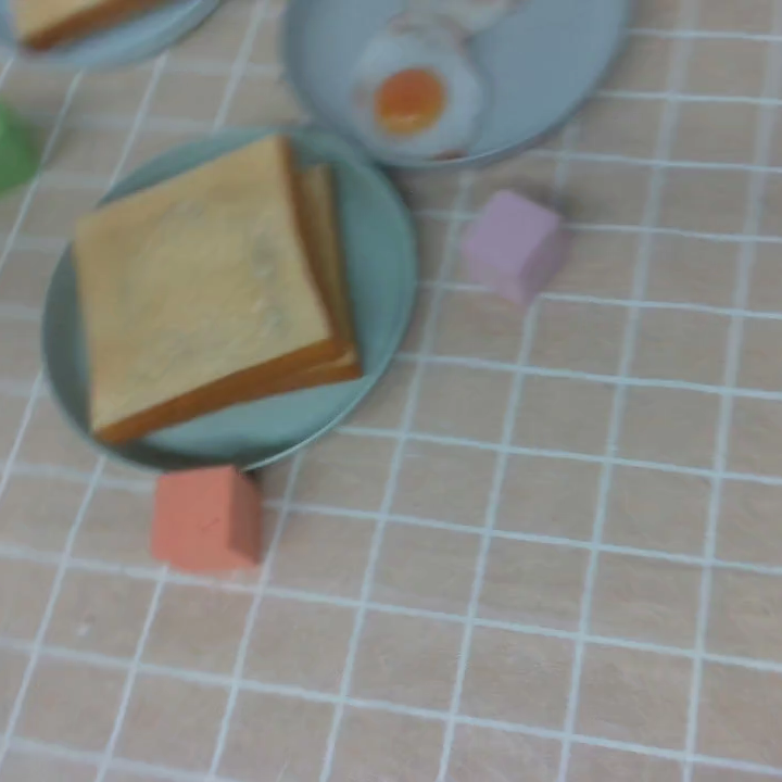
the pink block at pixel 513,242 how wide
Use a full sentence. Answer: From the image, the width of the pink block at pixel 513,242 is estimated at 0.045 m.
